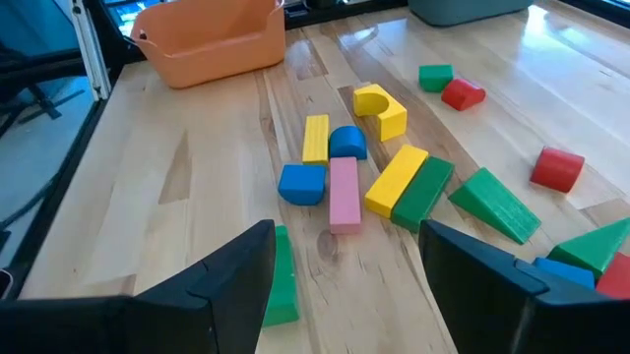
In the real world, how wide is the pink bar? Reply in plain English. Close to 24 millimeters.
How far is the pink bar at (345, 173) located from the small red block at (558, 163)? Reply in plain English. Close to 175 millimeters.
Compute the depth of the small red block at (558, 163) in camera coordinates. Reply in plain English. Its depth is about 259 millimeters.
